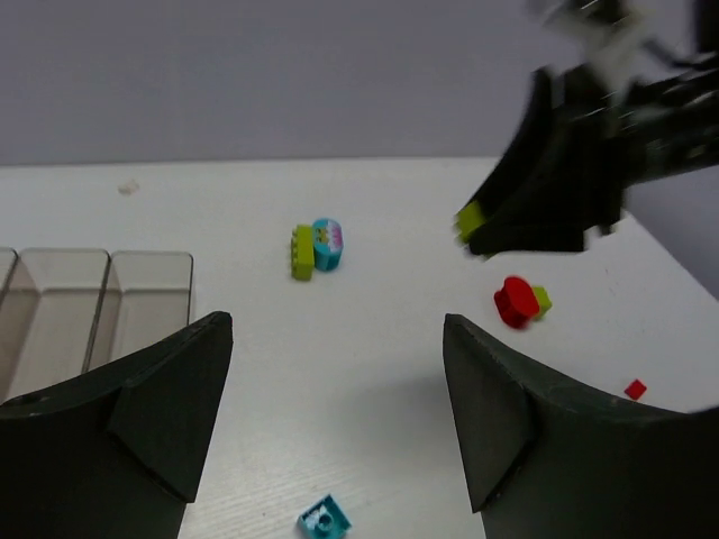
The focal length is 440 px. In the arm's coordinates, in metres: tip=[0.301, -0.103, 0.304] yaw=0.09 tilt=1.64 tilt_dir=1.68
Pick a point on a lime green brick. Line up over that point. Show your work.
Lime green brick: pixel (303, 247)
Spot straight below the gripper: (264, 535)
Error right in the image ≈ 0.001 m
Error up in the image ≈ 0.299 m
Image right, in the arm's axes = (cos(yaw), sin(yaw)) = (cos(0.09), sin(0.09)) = (0.996, 0.090)
Image up, in the arm's axes = (-sin(yaw), cos(yaw)) = (-0.090, 0.996)
Move = error right × image right + error up × image up = 0.001 × (0.996, 0.090) + 0.299 × (-0.090, 0.996) = (-0.026, 0.298) m
Target = tip + move = (0.301, -0.103) + (-0.026, 0.298) = (0.275, 0.195) m
Distance to move = √((-0.026)² + 0.298²) = 0.299 m
Lined up already (within 0.02 m)? 0.299 ≥ 0.02, so no
